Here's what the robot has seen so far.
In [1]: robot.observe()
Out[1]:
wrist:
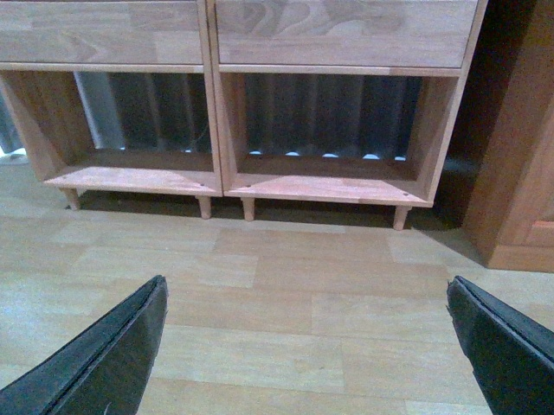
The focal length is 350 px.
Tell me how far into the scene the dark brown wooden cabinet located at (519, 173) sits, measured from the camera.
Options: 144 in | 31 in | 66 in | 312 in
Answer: 31 in
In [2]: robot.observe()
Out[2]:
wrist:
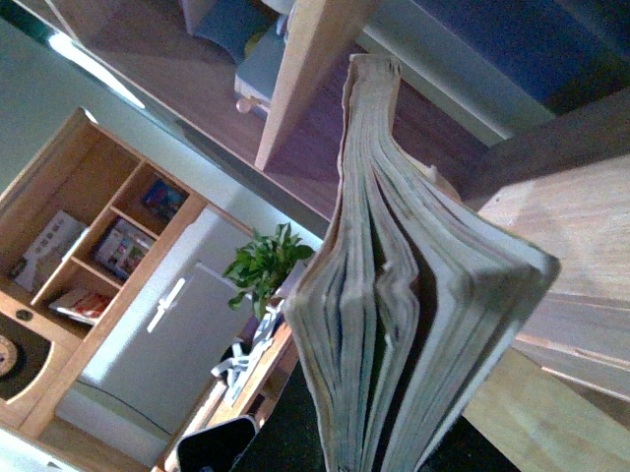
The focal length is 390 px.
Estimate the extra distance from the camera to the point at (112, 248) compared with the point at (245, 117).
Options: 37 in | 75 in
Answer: 37 in
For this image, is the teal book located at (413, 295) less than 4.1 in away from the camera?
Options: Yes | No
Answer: Yes
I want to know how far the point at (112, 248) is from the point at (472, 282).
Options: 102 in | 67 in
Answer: 67 in
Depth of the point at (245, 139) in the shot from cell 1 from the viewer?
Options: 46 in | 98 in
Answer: 46 in
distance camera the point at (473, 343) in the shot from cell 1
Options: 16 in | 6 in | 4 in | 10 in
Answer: 4 in
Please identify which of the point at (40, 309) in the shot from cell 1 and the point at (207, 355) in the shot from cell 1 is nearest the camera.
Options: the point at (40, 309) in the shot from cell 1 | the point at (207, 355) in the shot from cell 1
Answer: the point at (207, 355) in the shot from cell 1
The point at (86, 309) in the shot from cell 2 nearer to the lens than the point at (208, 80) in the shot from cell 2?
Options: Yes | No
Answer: No
